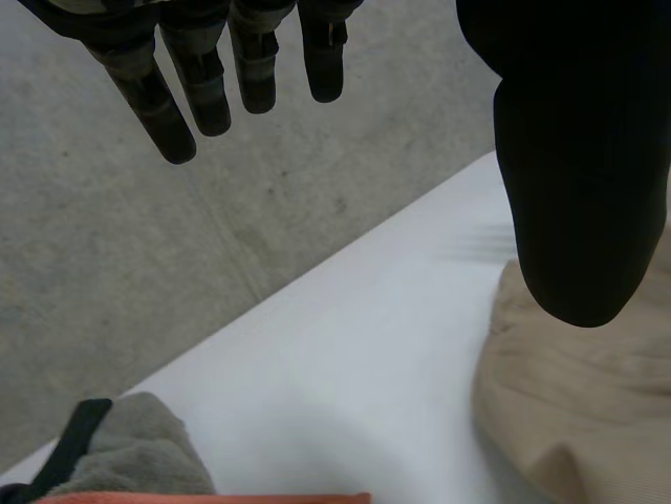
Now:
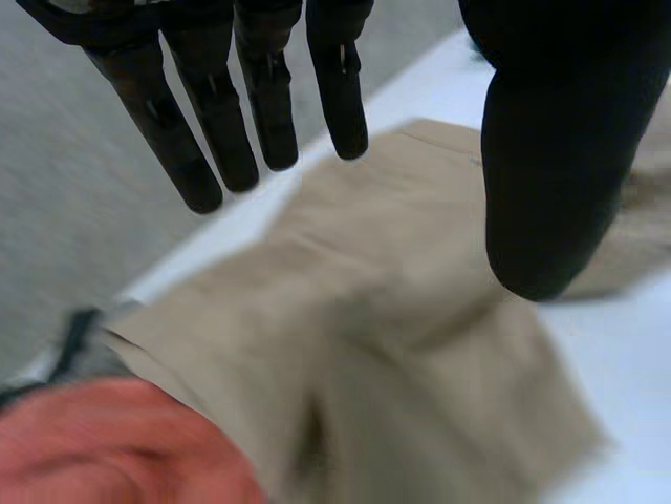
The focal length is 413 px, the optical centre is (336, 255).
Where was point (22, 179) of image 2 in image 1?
[63, 258]
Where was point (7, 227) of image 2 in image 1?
[36, 305]
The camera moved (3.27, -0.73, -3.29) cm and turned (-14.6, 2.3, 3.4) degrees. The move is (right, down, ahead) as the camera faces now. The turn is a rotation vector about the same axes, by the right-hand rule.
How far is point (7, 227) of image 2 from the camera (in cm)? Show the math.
Match in image 1: (36, 305)
Lens distortion: small
Corrected for the turn = (36, 305) rotated by (14.6, -2.3, -3.4) degrees = (12, 218)
Disparity in y = 218 − 227 = -9 px, too small to triangulate
Depth by eye ≈ 54.1 cm
